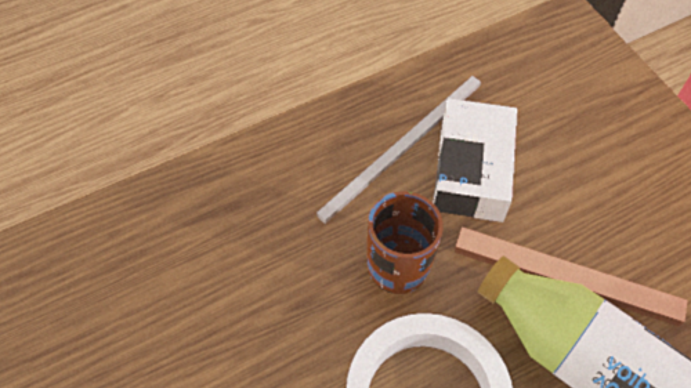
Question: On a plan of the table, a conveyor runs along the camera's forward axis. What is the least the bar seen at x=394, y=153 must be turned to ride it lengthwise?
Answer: 42°

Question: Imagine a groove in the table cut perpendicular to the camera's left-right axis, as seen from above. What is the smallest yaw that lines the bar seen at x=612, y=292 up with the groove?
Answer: 72°

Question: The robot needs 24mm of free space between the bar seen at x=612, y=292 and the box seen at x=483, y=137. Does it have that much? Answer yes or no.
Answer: no

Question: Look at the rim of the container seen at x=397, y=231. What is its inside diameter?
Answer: 43mm

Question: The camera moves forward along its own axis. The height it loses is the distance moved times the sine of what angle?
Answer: 60°

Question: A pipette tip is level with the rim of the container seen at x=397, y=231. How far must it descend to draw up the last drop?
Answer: 62mm

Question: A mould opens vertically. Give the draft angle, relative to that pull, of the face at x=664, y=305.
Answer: 89°

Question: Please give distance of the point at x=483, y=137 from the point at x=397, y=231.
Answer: 96mm

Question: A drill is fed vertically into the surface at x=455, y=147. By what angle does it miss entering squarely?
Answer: 0°

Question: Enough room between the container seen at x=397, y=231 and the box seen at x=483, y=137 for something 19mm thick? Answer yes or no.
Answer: yes

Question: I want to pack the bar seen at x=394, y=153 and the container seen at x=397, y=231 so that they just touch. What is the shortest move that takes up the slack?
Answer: 38mm

